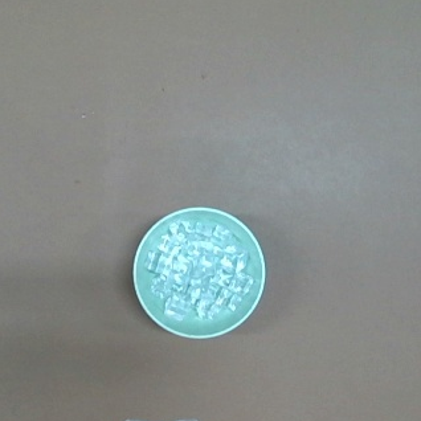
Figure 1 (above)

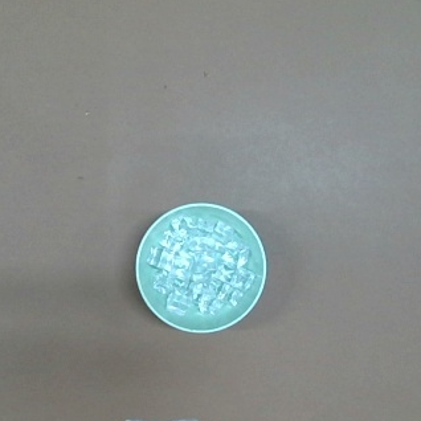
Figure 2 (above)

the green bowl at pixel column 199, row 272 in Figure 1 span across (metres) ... 0.14
